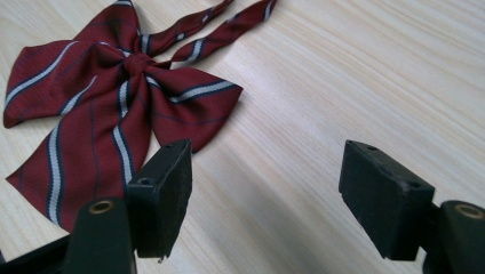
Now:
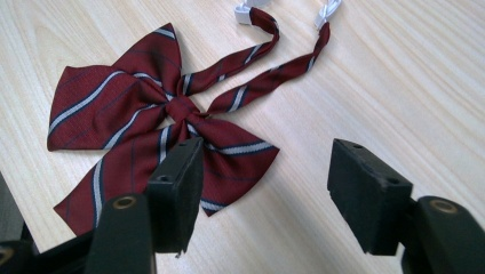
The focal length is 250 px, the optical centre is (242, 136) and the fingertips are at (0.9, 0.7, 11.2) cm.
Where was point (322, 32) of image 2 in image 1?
out of view
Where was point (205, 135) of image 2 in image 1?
[164, 83]
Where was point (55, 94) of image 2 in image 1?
[12, 70]
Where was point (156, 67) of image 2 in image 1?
[114, 34]
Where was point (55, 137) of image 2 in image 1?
[10, 109]
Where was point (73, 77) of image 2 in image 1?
[31, 54]
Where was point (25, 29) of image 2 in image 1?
out of view
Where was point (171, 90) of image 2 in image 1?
[128, 48]
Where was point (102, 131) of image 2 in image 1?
[59, 97]
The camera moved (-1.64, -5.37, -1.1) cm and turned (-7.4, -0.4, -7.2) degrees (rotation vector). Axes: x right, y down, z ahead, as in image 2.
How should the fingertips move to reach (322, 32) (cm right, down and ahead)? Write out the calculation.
Same point in image 1: out of view, so can't triangulate
Depth by eye ≈ 17.1 cm
Right of the camera = (x − centre x) × depth / focal length = (322 − 242) × 17.1 / 250 = 5.5 cm
Down from the camera = (y − centre y) × depth / focal length = (32 − 136) × 17.1 / 250 = -7.1 cm
From the fingertips = (right, down, depth) − fingertips = (5.5, -7.1, 17.1) − (0.9, 0.7, 11.2) = (4.6, -7.8, 5.9) cm
If I closed now, would that point be between the fingertips? no
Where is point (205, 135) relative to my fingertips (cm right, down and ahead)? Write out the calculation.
Same point in image 1: (164, 83)
Lens distortion: small
With the camera's turn undone = (164, 83) rotated by (7.4, 0.4, 7.2) degrees = (172, 39)
Disparity in y = 39 − 135 = -96 px
Pixels from centre = 39 − 136 = -97 px
Depth = (focal length × move down − pixels from centre × move ahead) / disparity = (250 × (-5.37) − (-97) × (-1.1)) / (-96) = (-1342.5 − 106.7) / (-96) = -1449.2 / (-96) = 15.1 cm
Right of the camera = (x − centre x) × depth / focal length = (205 − 242) × 15.1 / 250 = -2.2 cm
Down from the camera = (y − centre y) × depth / focal length = (135 − 136) × 15.1 / 250 = -0.1 cm
From the fingertips = (right, down, depth) − fingertips = (-2.2, -0.1, 15.1) − (0.9, 0.7, 11.2) = (-3.1, -0.8, 3.9) cm
If I closed now, would that point be between the fingertips? no
